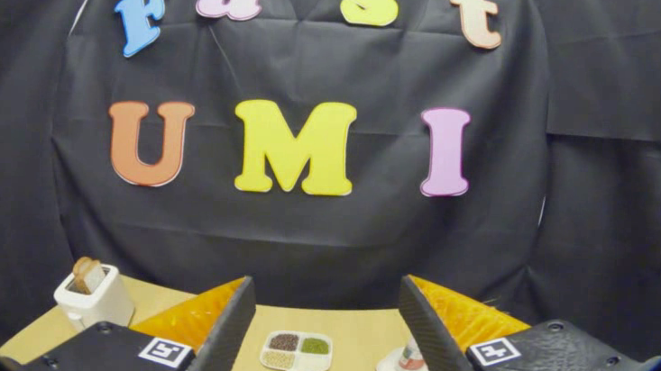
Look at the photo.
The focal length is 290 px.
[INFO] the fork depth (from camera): not in frame
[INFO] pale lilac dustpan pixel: can't see any pale lilac dustpan
